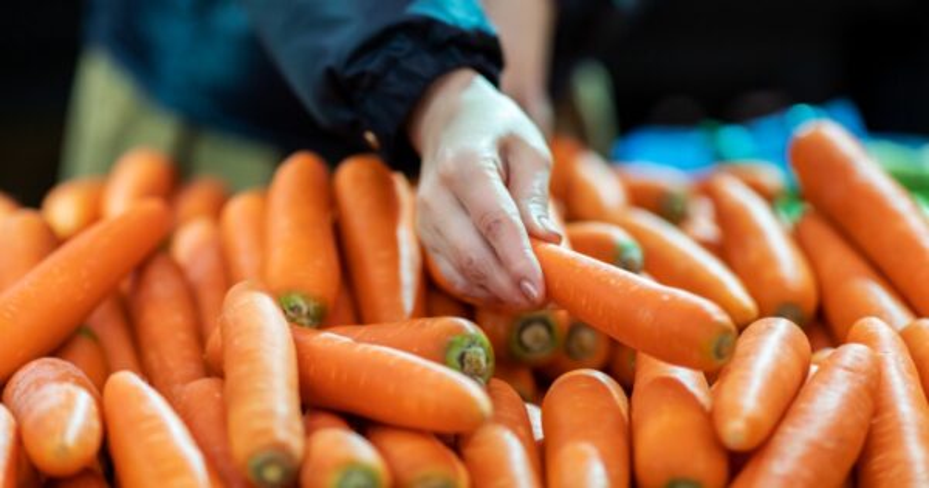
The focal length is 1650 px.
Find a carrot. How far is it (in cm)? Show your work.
Position in the image: (638, 309)
Edge pixels: (536, 256), (731, 352)
Size in the image = √((731 - 536)² + (352 - 256)²) = 217 px
Physical size ≈ 13.0 cm
Distance from the camera = focal length × physical size / size in the image = 1650 × 13.0 / 217 = 98.8 cm
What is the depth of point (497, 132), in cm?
110.4
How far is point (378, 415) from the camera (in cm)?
96.1
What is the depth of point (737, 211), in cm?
130.4
